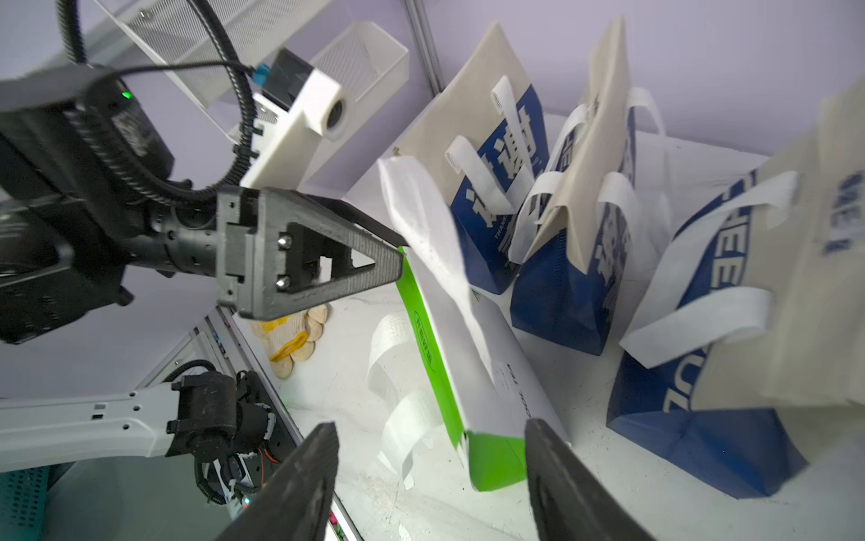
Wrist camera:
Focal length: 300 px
1. How should I move, left or right, to get my gripper in line with the bag at pixel (491, 122)?
Right for the bag at pixel (491, 122).
2. How far is it, along the gripper's heading, from the fingertips to the bag at pixel (491, 122)?
32.1 cm or so.
